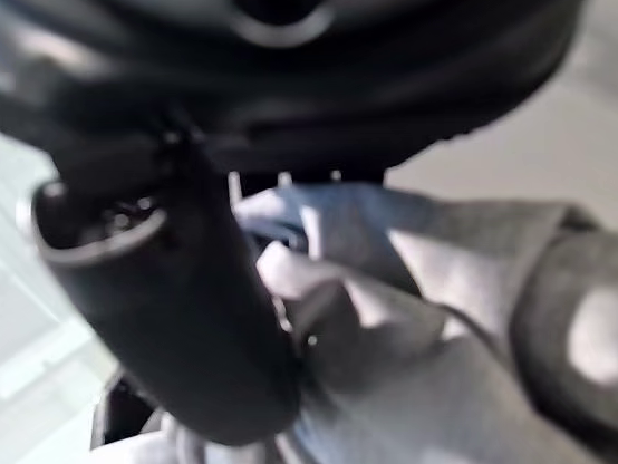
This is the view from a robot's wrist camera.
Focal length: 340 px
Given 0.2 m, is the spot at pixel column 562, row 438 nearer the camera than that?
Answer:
Yes.
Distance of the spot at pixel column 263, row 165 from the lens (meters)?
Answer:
0.084 m.
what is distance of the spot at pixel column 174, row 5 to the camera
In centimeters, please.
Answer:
4.9 cm.
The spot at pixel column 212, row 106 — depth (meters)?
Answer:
0.061 m.
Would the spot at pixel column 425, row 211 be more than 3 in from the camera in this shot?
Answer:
Yes.
